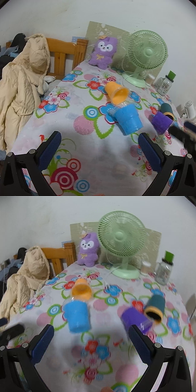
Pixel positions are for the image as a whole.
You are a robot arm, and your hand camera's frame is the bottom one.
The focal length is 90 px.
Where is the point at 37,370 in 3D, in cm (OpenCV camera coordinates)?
(-14.6, 18.8, 13.1)

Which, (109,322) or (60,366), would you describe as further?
(109,322)

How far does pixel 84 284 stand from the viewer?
0.956 feet

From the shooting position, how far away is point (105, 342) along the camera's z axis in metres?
0.214

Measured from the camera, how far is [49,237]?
1.916 ft

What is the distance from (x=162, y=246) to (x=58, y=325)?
66.9 centimetres

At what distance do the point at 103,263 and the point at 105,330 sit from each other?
0.481 m

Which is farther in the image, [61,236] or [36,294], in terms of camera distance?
[61,236]

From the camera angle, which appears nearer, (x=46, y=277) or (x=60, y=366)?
(x=60, y=366)

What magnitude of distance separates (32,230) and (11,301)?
69.8 centimetres

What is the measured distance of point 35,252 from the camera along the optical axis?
58.2 centimetres

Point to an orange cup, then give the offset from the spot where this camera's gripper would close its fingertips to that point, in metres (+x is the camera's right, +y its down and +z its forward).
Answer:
(81, 290), offset (-0.051, -0.058, 0.217)

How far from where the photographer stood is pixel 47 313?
27.6 centimetres

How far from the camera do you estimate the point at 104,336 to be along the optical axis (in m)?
0.226

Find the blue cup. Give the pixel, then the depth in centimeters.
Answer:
(77,316), 21.4 centimeters

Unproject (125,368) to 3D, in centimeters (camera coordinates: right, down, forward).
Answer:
(6.9, 17.0, 15.7)

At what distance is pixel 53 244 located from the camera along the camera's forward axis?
622 millimetres

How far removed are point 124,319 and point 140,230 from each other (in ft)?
1.083

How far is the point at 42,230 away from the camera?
1.805 feet
